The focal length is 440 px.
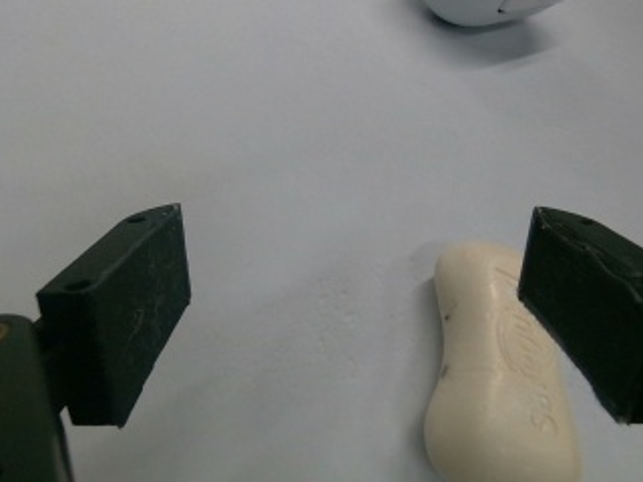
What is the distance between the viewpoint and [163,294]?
91 millimetres

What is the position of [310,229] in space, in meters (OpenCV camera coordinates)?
(-0.005, -0.005, 0.186)

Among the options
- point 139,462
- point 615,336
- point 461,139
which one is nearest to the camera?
point 615,336

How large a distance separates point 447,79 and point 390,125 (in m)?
0.071

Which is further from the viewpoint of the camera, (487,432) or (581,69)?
(581,69)

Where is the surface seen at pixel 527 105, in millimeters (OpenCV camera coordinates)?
(136, -89, 284)

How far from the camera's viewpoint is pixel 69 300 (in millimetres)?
68

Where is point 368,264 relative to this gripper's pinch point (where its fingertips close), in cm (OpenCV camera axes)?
(1.4, 1.4, 7.6)

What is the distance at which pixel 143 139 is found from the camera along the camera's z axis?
191mm

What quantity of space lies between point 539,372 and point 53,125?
0.209 meters

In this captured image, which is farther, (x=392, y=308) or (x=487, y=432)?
(x=392, y=308)

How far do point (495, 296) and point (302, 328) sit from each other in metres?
0.070

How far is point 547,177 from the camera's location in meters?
0.246

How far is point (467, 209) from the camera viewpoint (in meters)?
0.216

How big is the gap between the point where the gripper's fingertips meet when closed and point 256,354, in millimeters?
68

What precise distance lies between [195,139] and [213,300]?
0.080 m

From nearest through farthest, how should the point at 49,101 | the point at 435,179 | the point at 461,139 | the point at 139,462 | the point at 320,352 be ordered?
the point at 139,462
the point at 320,352
the point at 49,101
the point at 435,179
the point at 461,139

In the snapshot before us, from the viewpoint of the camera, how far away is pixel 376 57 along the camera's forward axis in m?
0.272

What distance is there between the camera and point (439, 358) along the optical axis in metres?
0.167

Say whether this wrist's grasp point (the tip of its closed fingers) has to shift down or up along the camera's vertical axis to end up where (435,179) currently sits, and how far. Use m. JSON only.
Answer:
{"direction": "up", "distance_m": 0.027}

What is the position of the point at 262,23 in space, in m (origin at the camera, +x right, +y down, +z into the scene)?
(-0.036, -0.131, 0.262)

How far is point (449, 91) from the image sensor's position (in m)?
0.271

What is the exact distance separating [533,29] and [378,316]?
308 mm

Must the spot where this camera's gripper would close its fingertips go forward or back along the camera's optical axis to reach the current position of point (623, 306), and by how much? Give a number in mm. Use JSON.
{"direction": "back", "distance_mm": 35}

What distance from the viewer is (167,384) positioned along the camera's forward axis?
0.139m

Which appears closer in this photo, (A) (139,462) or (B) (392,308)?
(A) (139,462)

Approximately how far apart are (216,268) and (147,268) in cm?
8.2
